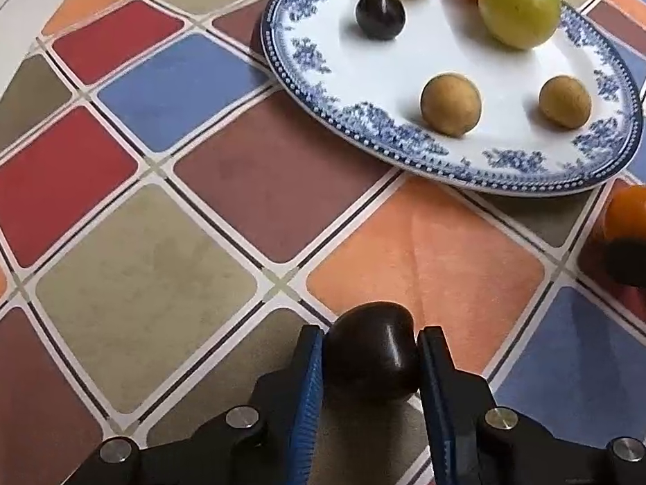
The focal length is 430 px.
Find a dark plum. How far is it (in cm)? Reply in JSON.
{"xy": [368, 359], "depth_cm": 10.5}
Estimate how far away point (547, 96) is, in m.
0.186
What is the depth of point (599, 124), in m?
0.193
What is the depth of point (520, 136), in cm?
18.6
